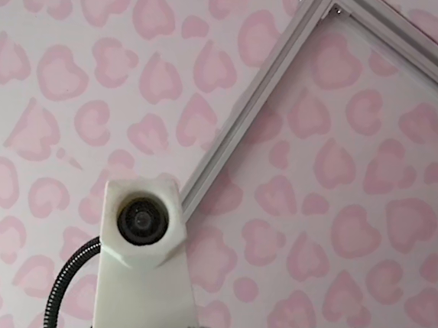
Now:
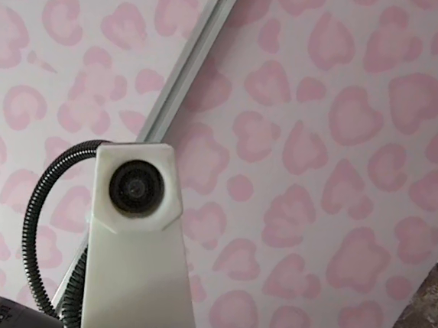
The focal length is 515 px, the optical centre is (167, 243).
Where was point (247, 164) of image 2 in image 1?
[253, 268]
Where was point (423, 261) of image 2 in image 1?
out of view
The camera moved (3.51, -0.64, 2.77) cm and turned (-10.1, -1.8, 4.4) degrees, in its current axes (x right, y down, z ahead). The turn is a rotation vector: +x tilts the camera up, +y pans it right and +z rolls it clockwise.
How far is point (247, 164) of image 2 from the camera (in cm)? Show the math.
Same point in image 1: (253, 268)
Lens distortion: small, but non-square pixels can throw off triangulation
Estimated depth: about 70.0 cm
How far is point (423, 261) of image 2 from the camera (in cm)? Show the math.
Same point in image 1: out of view, so can't triangulate
Estimated depth: about 72.2 cm
